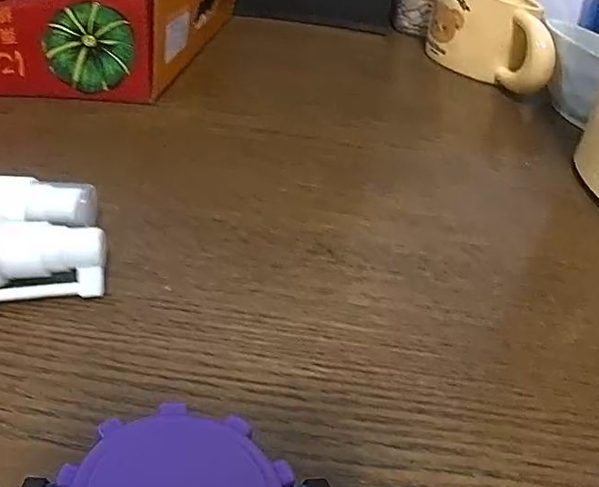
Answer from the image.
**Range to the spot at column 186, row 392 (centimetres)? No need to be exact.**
16

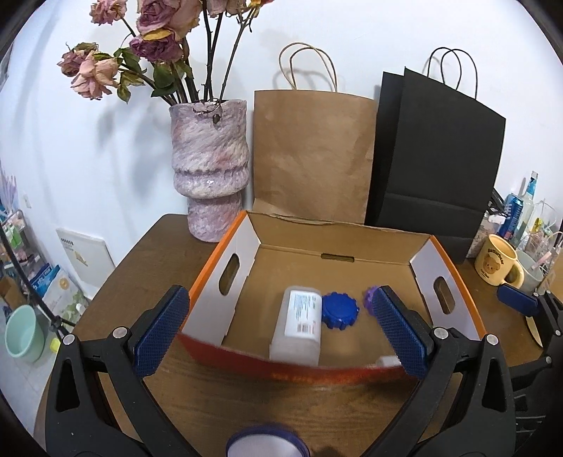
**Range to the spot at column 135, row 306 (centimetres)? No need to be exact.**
23

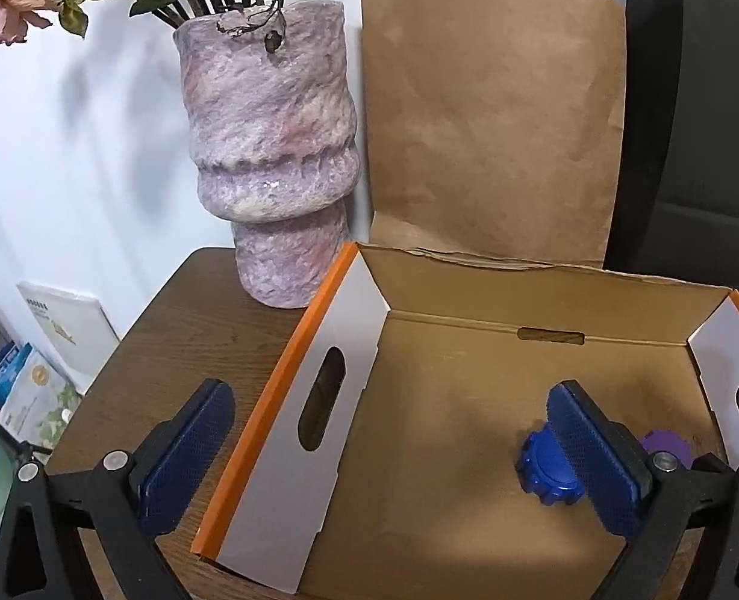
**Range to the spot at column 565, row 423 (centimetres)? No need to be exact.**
9

